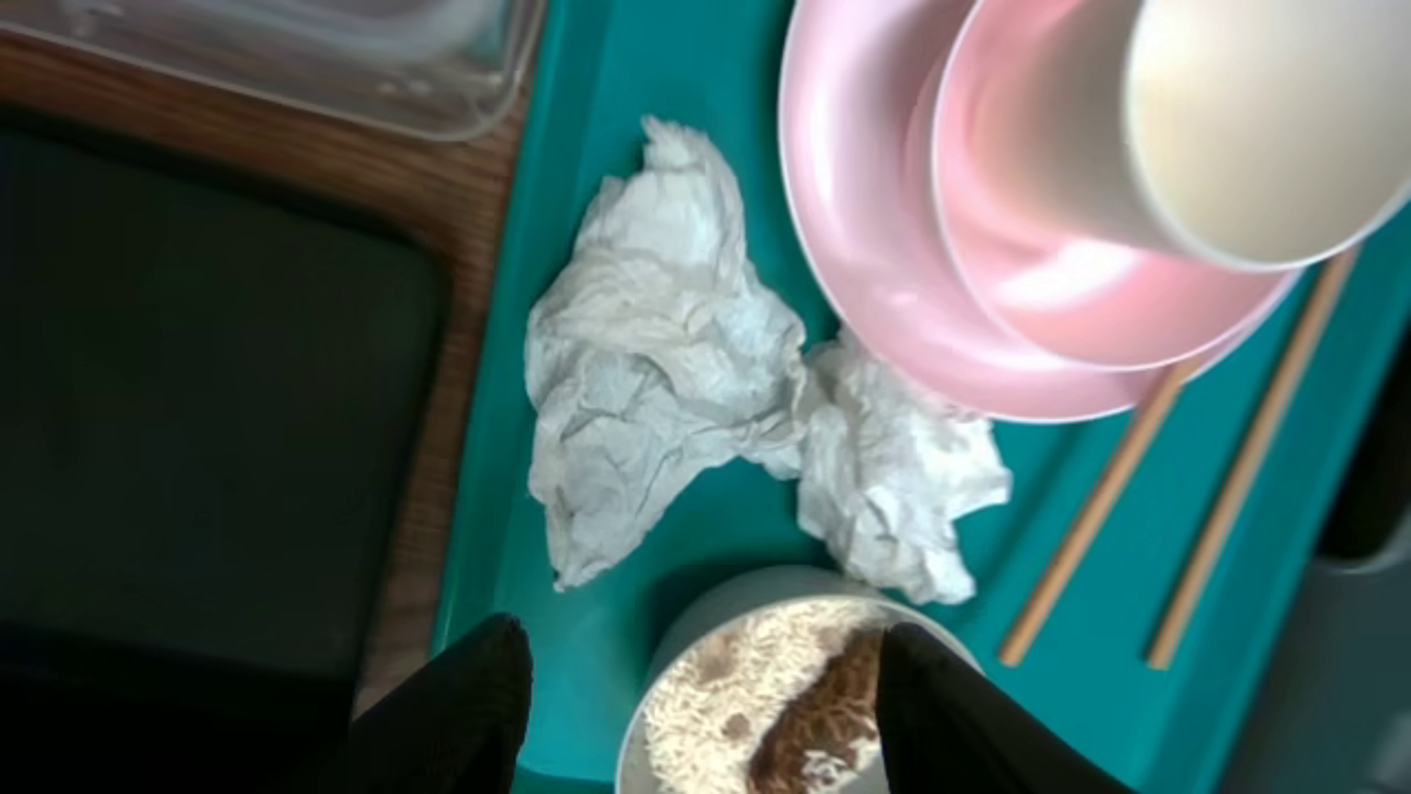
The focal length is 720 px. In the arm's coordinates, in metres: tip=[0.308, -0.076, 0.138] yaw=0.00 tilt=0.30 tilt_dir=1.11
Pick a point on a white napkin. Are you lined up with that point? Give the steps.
White napkin: pixel (669, 378)
Going straight down, the gripper lands at: (646, 428)
Offset right in the image ≈ 0.007 m
Offset up in the image ≈ 0.017 m
Image right, in the arm's axes = (cos(yaw), sin(yaw)) = (cos(0.00), sin(0.00)) = (1.000, 0.000)
Image up, in the arm's axes = (-sin(yaw), cos(yaw)) = (0.000, 1.000)
Move = offset right · image right + offset up · image up = 0.007 · (1.000, 0.000) + 0.017 · (0.000, 1.000) = (0.007, 0.017) m
New position = tip + move = (0.308, -0.076) + (0.007, 0.017) = (0.315, -0.059) m
Distance to move = √(0.007² + 0.017²) = 0.018 m
Lined up (within 0.02 m)? 0.018 < 0.02, so yes
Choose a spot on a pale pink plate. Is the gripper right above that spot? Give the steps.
Pale pink plate: pixel (860, 54)
Going straight down, the gripper lands at: (646, 428)
Offset right in the image ≈ 0.064 m
Offset up in the image ≈ 0.113 m
Image right, in the arm's axes = (cos(yaw), sin(yaw)) = (cos(0.00), sin(0.00)) = (1.000, 0.000)
Image up, in the arm's axes = (-sin(yaw), cos(yaw)) = (0.000, 1.000)
Move = offset right · image right + offset up · image up = 0.064 · (1.000, 0.000) + 0.113 · (0.000, 1.000) = (0.064, 0.113) m
New position = tip + move = (0.308, -0.076) + (0.064, 0.113) = (0.372, 0.037) m
Distance to move = √(0.064² + 0.113²) = 0.130 m
Lined up (within 0.02 m)? 0.130 ≥ 0.02, so no
